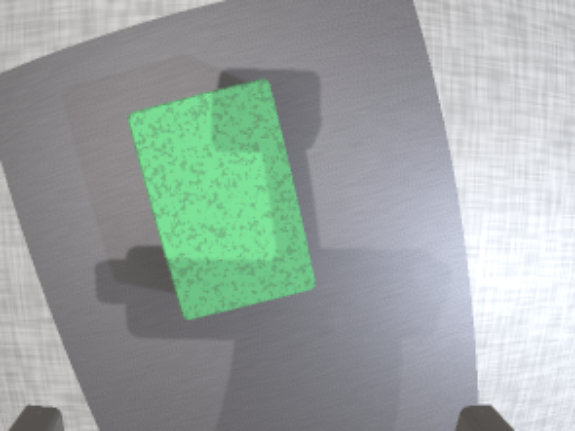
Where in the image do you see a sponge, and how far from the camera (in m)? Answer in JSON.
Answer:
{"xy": [223, 197], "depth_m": 0.239}

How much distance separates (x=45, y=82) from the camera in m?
0.25

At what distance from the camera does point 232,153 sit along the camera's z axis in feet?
0.78

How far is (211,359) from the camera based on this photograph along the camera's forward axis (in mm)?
292

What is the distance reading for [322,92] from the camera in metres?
0.28

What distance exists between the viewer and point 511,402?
1.090ft

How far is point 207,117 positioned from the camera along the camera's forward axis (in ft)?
0.76
